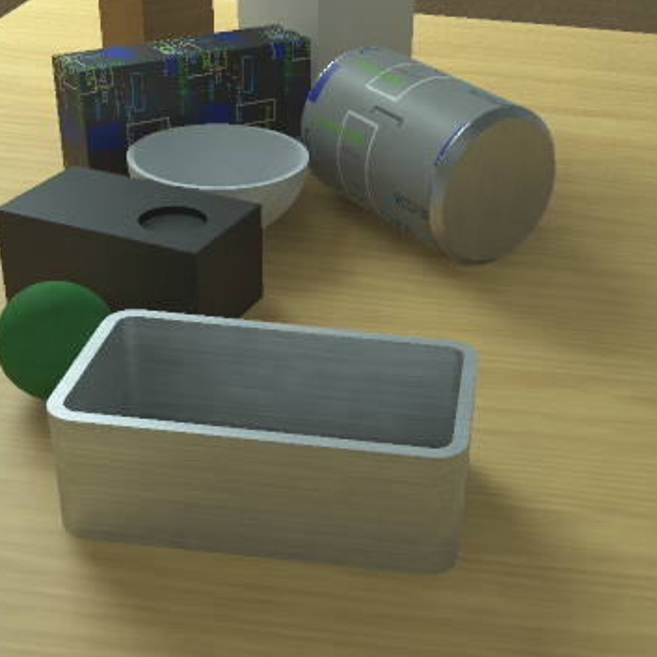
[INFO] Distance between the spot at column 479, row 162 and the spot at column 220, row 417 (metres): 0.172
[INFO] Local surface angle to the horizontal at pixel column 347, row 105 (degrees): 55
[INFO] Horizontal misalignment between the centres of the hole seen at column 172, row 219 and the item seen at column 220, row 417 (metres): 0.128
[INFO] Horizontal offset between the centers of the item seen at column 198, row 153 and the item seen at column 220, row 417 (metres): 0.211
